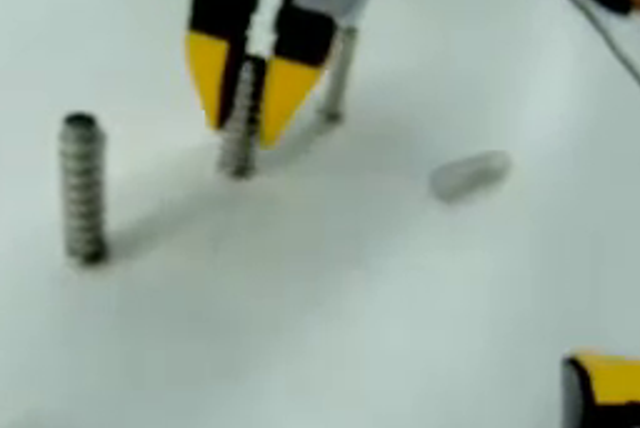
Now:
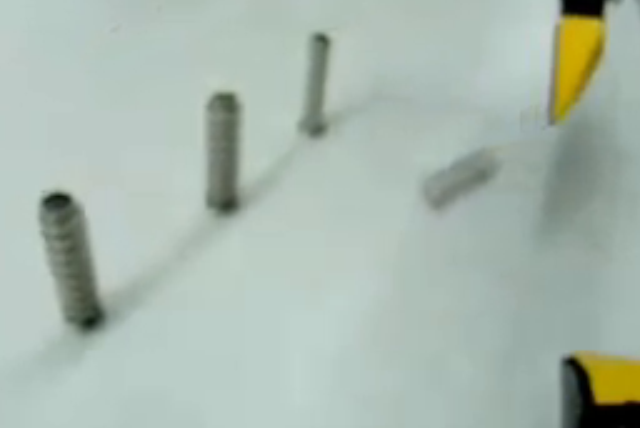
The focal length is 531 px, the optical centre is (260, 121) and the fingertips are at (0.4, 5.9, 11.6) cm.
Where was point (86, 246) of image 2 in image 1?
[101, 172]
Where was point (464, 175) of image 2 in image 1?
[476, 174]
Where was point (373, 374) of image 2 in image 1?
[374, 349]
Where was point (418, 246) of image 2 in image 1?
[427, 236]
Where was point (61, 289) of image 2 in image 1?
[68, 218]
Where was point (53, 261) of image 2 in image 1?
[66, 183]
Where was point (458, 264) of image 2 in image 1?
[466, 257]
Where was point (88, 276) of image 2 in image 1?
[98, 206]
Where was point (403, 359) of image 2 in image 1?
[405, 337]
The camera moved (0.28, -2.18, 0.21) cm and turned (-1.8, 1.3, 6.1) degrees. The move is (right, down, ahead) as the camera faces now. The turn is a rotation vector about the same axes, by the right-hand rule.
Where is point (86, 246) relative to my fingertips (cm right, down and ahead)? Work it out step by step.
In image 1: (101, 172)
Lens distortion: small
Corrected for the turn = (101, 172) rotated by (1.8, -1.3, -6.1) degrees = (94, 173)
Parallax in y = 173 - 246 = -73 px
Pixels from centre = 173 - 121 = 52 px
Depth = (focal length * move down - pixels from centre * move ahead) / parallax = (531 * (-2.18) - 52 * 0.21) / (-73) = (-1157.58 - 10.92) / (-73) = -1168.5 / (-73) = 16.0 cm
Right of the camera ~ -5.6 cm
Down from the camera ~ 4.0 cm
Offset = (right, down, depth) - fingertips = (-5.6, 4.0, 16.0) - (0.4, 5.9, 11.6) = (-6.0, -1.9, 4.4) cm
If I closed now, would that point be between the fingertips? no
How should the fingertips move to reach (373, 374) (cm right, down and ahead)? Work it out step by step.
In image 1: (374, 349)
Lens distortion: too large to triangulate
Depth ~ 17.0 cm
Right of the camera ~ 4.0 cm
Down from the camera ~ 8.9 cm
Offset = (right, down, depth) - fingertips = (4.0, 8.9, 17.0) - (0.4, 5.9, 11.6) = (3.6, 3.0, 5.4) cm
If I closed now, would that point be between the fingertips? no
